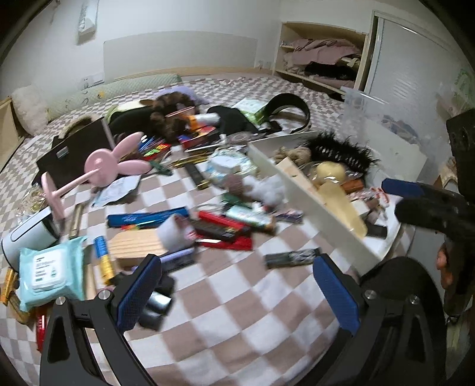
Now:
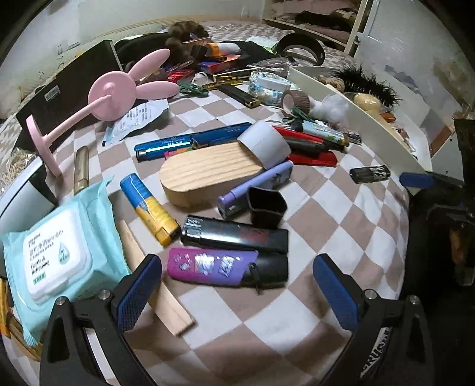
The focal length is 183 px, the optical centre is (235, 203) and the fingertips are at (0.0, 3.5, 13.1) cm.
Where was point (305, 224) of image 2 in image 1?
[194, 297]
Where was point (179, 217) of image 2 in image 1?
[118, 271]
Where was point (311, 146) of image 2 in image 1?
[226, 233]
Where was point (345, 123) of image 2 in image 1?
[286, 203]
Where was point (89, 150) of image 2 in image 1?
[84, 207]
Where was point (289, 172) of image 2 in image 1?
[194, 255]
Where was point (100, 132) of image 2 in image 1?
[93, 193]
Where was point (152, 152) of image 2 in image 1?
[115, 223]
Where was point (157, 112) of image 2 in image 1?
[128, 188]
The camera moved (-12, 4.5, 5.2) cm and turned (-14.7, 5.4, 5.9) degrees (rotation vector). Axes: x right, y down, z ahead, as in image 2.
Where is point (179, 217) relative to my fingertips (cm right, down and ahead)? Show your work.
Same point in image 1: (118, 271)
Lens distortion: too large to triangulate
Depth by eye ≈ 14.5 cm
Right of the camera ≈ -4.6 cm
Down from the camera ≈ 1.1 cm
Offset = (right, down, depth) − fingertips = (-4.6, 1.1, 14.5) − (0.0, 3.5, 13.1) = (-4.6, -2.4, 1.4) cm
Would the fingertips close on that exact spot? no
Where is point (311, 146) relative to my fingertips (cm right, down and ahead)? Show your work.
Same point in image 1: (226, 233)
Lens distortion: too large to triangulate
Depth by eye ≈ 17.8 cm
Right of the camera ≈ 8.2 cm
Down from the camera ≈ -6.2 cm
Offset = (right, down, depth) − fingertips = (8.2, -6.2, 17.8) − (0.0, 3.5, 13.1) = (8.2, -9.7, 4.7) cm
Would the fingertips close on that exact spot? no
